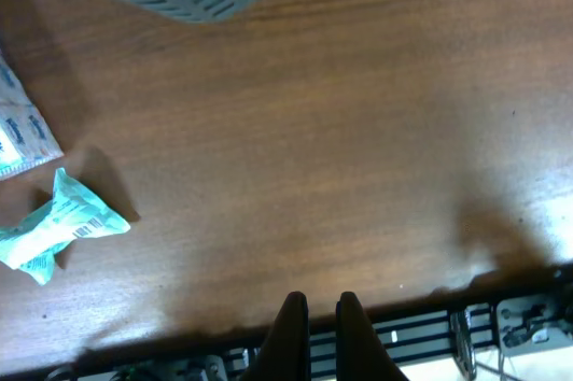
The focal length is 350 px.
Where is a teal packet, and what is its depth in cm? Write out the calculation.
Location: (74, 217)
Edge pixels: (16, 268), (96, 196)
Span in the image = sqrt((96 - 16)**2 + (268 - 196)**2) = 108 px
Actual span ~ 10.2 cm
Distance = focal length * actual span / span in the image = 350 * 10.2 / 108 = 33.1 cm
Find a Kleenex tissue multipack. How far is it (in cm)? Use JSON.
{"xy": [25, 144], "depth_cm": 31.4}
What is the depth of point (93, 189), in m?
0.37
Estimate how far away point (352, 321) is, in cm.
7.5
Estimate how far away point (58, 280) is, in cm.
38.4
